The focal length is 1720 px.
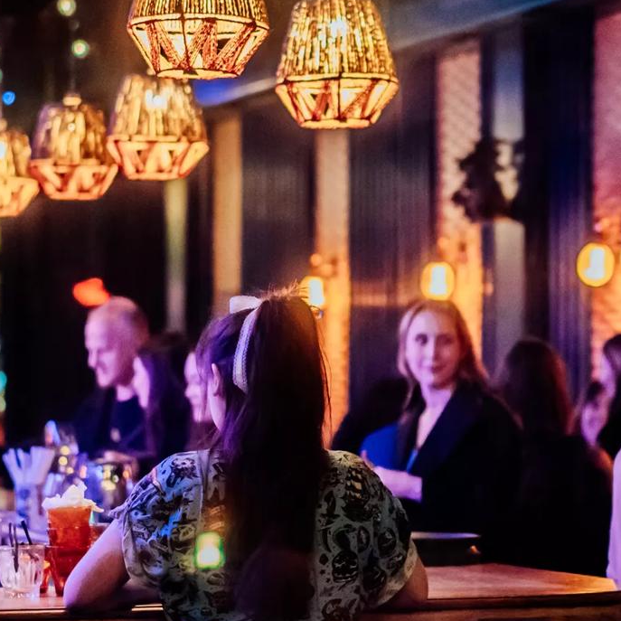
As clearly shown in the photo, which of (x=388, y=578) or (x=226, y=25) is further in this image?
(x=226, y=25)

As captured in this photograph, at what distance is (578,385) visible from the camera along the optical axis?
36.9 ft

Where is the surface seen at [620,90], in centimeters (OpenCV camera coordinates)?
(198, -140, 1088)

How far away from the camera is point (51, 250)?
51.5 ft

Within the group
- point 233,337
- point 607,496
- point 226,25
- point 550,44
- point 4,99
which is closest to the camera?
point 233,337

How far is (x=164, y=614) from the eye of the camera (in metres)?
3.29

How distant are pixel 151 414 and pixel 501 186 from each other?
481 centimetres

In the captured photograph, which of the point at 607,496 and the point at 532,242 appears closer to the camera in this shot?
the point at 607,496

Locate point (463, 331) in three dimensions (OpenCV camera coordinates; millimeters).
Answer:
(511, 70, 5744)

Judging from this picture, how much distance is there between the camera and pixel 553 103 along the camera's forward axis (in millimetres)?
11606

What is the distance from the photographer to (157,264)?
1671 centimetres

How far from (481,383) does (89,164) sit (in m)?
1.87

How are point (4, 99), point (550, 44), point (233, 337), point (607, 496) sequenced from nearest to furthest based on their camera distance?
point (233, 337), point (607, 496), point (550, 44), point (4, 99)

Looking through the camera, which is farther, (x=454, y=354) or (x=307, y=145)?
(x=307, y=145)

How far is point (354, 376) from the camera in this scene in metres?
14.0

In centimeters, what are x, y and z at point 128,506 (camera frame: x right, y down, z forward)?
(-33, 36, 320)

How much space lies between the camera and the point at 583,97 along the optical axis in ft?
37.1

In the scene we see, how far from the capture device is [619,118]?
1092 cm

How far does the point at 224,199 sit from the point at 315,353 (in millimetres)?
13413

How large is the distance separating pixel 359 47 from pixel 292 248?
10.6 metres

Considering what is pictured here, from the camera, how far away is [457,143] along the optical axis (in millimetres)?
12750

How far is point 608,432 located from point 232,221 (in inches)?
420

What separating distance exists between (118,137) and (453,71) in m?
6.95
